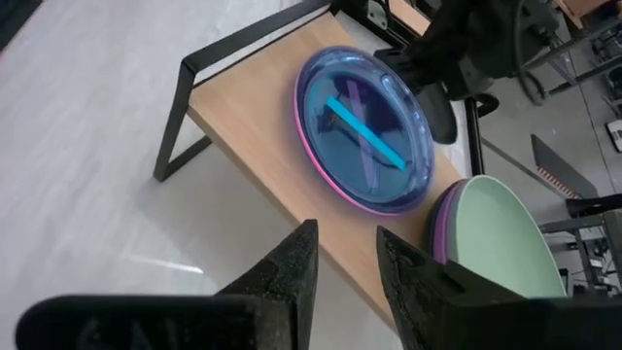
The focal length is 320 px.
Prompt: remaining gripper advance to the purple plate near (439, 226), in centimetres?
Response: 12.1

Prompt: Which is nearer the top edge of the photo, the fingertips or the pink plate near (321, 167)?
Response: the pink plate near (321, 167)

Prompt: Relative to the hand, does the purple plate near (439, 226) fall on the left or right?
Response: right

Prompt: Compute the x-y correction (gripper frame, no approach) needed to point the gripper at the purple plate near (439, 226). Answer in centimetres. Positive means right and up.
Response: 8.8, -6.7

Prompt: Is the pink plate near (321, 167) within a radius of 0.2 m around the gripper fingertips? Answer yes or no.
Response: yes

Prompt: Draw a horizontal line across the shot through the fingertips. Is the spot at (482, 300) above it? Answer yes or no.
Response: no

